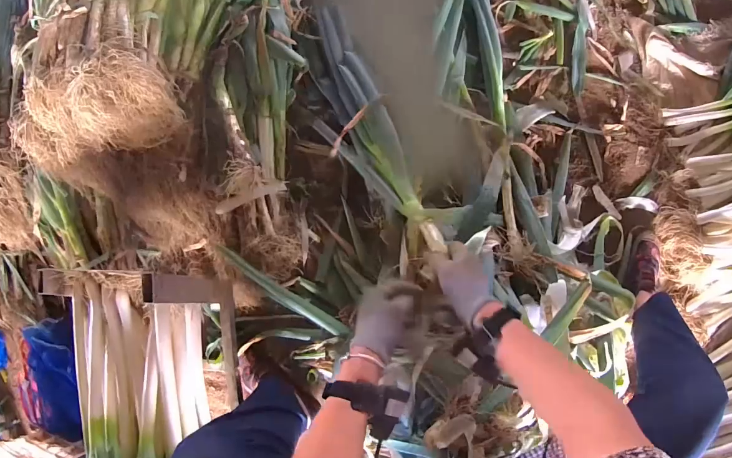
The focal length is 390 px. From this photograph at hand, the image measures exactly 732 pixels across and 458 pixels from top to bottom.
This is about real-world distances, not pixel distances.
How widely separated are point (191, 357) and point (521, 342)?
0.487 m

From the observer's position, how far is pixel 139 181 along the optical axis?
0.569 metres

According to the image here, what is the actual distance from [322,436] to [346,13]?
85.9cm

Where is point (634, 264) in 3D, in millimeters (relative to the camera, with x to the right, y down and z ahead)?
(604, 88, 712)

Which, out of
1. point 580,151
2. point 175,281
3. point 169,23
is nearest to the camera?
point 175,281

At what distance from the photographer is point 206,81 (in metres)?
0.703

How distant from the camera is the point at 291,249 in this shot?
67.6cm

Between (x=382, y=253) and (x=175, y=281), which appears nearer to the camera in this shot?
(x=175, y=281)

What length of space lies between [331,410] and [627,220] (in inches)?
29.29

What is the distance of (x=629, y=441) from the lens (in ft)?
0.808

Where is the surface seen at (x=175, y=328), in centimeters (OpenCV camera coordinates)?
(-29.0, 15.1, 51.7)

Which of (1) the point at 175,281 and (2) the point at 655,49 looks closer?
(1) the point at 175,281

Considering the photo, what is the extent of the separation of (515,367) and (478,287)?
0.381 feet

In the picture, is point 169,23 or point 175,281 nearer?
point 175,281

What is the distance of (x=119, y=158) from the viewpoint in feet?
1.769

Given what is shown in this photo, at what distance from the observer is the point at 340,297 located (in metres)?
0.710

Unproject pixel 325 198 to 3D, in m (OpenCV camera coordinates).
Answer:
(-0.083, -0.062, 0.782)

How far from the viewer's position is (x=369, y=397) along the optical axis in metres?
0.399

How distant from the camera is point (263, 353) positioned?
2.359 ft

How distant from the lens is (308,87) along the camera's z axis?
80.7cm

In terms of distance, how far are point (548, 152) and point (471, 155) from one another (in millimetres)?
202

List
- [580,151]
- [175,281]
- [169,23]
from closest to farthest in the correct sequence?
[175,281], [169,23], [580,151]

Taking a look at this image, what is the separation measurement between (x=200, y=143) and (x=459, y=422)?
2.228 feet
